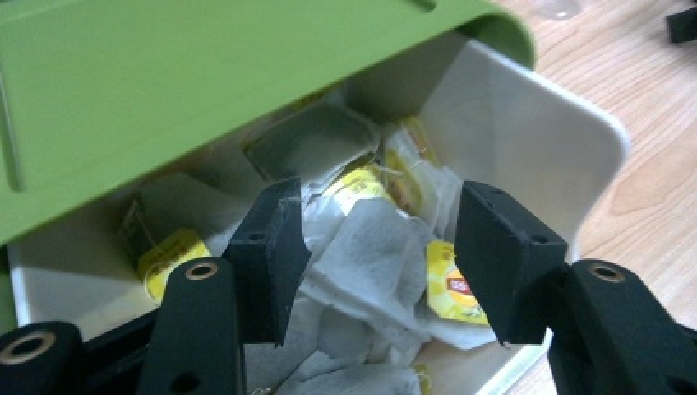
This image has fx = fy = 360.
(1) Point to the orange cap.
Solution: Not visible.
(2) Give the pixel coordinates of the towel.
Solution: Not in frame.
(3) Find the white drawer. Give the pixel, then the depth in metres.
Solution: (526, 140), 0.11 meters
